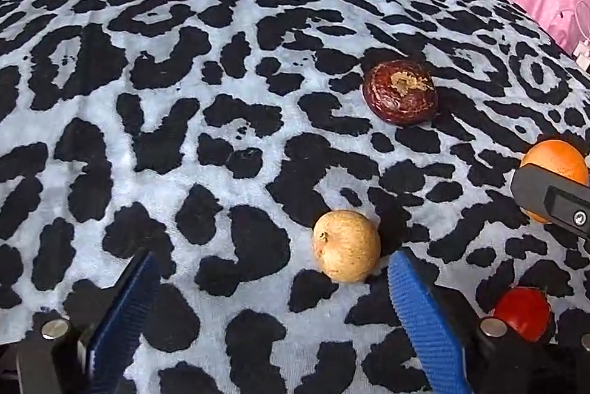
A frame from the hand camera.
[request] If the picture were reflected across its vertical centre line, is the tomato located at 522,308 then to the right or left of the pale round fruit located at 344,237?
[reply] left
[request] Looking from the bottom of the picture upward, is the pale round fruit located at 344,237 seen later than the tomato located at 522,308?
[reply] yes
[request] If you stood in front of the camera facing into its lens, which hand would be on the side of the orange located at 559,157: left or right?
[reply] left
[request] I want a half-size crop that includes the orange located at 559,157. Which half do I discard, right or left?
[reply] left
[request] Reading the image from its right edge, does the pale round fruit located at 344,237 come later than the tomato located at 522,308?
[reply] yes
